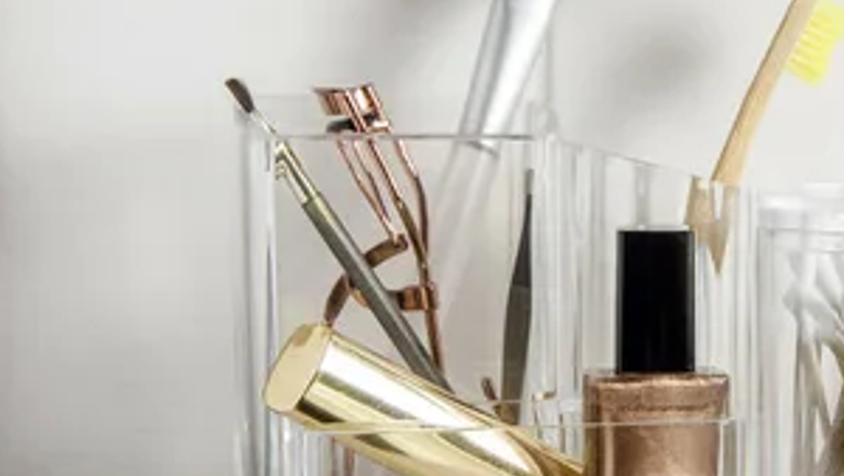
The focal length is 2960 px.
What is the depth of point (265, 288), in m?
0.701
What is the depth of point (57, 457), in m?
0.776
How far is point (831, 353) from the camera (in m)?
0.672
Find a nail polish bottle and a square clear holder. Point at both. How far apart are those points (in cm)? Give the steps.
Nail polish bottle: at (656, 418), depth ≈ 67.2 cm
Square clear holder: at (496, 367), depth ≈ 69.5 cm
Offset in the image plane ≈ 4.0 cm
Depth offset = 69.5 − 67.2 = 2.3 cm
Straight-line distance = √(offset in the image plane² + depth offset²) = √(4.0² + 2.3²) = 4.6 cm
